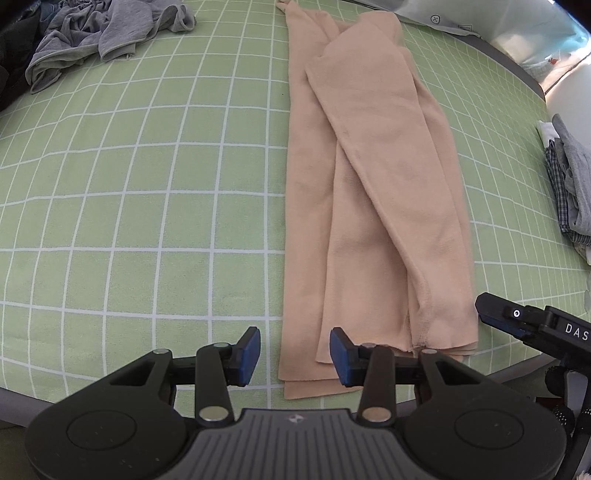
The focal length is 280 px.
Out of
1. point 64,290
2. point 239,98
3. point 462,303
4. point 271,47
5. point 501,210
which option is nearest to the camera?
point 64,290

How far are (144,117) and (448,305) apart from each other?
0.309 meters

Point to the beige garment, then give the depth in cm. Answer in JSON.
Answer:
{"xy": [373, 206], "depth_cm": 20.6}

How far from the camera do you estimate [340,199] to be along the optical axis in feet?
0.655

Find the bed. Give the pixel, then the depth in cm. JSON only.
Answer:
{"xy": [129, 206], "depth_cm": 17.9}

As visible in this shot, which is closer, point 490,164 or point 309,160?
point 309,160

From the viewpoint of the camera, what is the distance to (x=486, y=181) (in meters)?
0.285

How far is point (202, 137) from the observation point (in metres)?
0.205

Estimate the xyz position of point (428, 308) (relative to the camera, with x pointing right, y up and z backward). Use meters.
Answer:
(0.098, -0.029, -0.184)

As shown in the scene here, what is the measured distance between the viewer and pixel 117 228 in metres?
0.174

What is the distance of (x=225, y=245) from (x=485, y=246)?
0.886 feet

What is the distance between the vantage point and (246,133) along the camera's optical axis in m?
0.215

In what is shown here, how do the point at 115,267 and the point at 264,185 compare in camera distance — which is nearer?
the point at 115,267

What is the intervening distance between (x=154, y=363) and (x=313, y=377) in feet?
0.394

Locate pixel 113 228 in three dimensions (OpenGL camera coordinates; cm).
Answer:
(-13.6, 3.1, -17.3)

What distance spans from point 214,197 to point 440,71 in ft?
1.475

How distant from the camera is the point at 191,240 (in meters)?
0.186

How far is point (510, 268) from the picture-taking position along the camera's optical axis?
26.1cm

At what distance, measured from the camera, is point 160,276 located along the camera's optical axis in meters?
0.175
